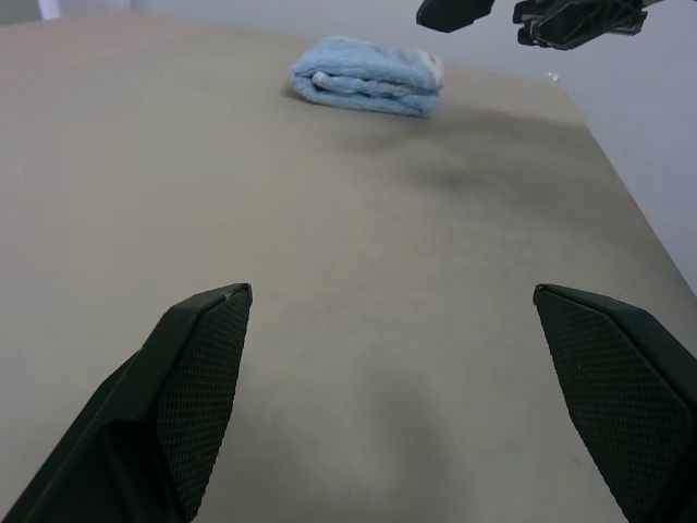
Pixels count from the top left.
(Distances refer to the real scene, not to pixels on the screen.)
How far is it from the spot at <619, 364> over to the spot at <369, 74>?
approx. 40 cm
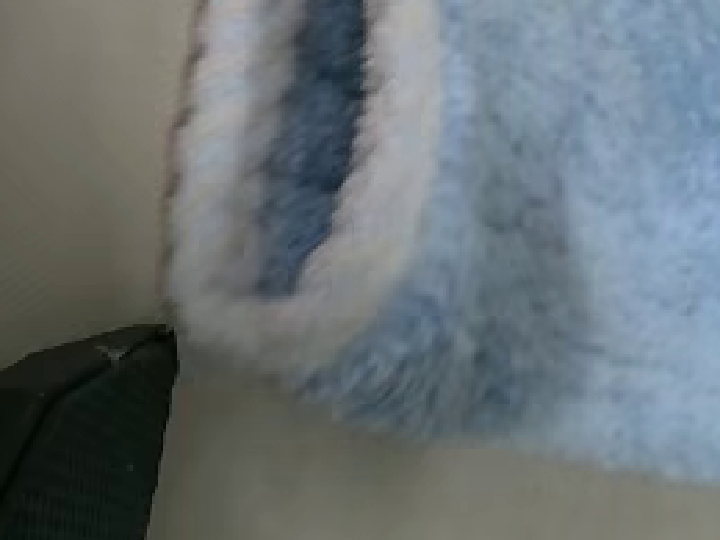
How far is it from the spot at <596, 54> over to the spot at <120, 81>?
approx. 7 cm
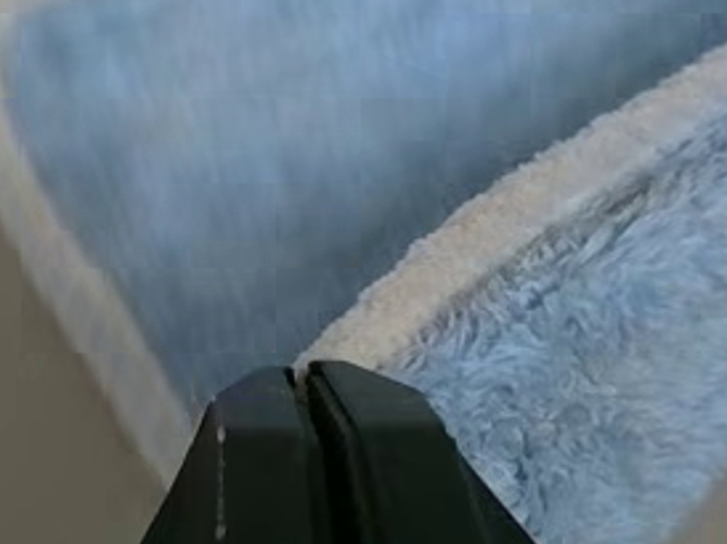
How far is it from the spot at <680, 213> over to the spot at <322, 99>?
approx. 7 cm
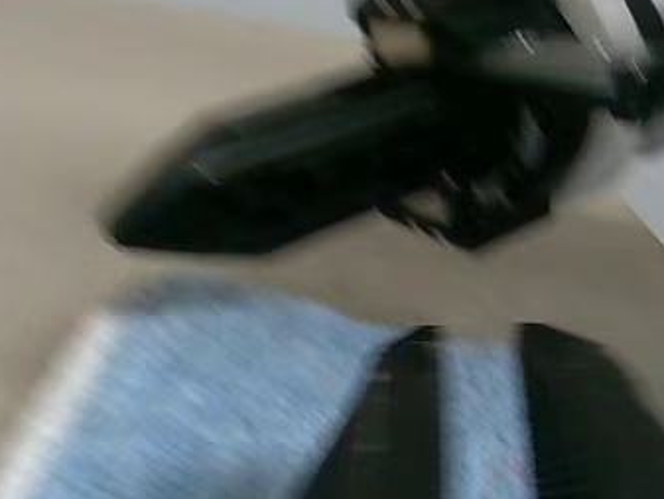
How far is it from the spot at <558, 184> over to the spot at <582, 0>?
approx. 4 cm
